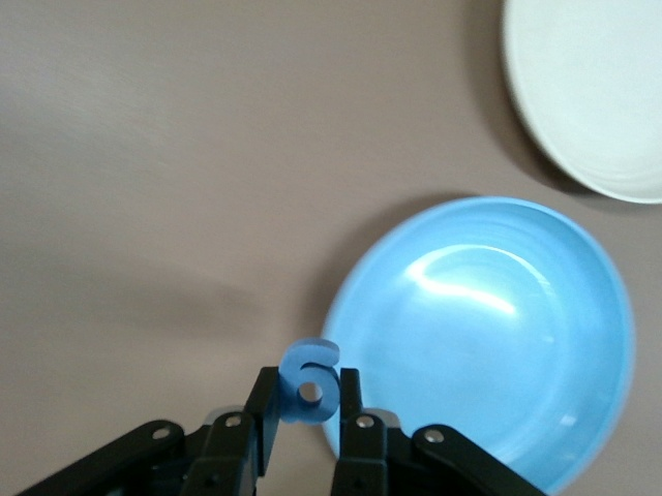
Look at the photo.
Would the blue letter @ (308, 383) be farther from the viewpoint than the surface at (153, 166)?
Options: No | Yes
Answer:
No
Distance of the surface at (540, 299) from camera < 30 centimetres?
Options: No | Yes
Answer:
Yes
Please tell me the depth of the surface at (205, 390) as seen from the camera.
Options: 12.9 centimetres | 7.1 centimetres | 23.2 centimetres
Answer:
23.2 centimetres
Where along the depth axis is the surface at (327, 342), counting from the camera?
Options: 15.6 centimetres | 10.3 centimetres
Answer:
15.6 centimetres
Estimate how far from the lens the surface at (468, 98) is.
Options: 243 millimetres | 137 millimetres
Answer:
243 millimetres
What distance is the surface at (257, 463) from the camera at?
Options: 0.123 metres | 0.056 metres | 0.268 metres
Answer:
0.123 metres
